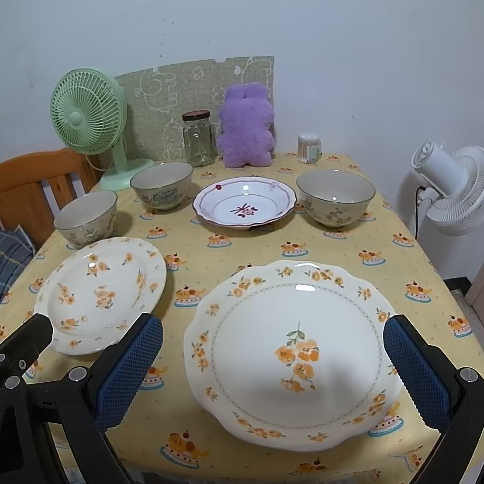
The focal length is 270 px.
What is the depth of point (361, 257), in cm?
37.8
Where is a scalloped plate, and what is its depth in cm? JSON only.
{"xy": [287, 359], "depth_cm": 24.7}
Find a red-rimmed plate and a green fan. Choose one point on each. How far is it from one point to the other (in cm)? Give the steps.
Red-rimmed plate: at (239, 202), depth ≈ 49.9 cm
Green fan: at (88, 101), depth ≈ 40.6 cm
Offset across the image ≈ 38.4 cm
Depth offset = 49.9 - 40.6 = 9.3 cm
Total distance = √(offset across the image² + depth offset²) = √(38.4² + 9.3²) = 39.5 cm
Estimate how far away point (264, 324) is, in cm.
28.1
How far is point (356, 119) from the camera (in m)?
0.695
